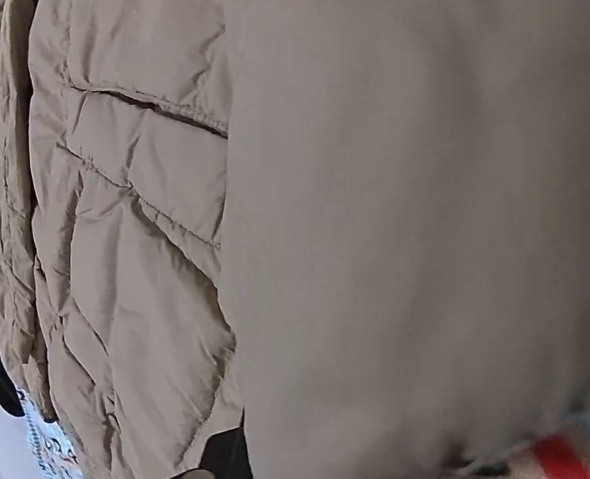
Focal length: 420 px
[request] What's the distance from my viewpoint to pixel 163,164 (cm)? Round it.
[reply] 13 centimeters
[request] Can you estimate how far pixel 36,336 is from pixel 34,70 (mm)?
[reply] 275 millimeters
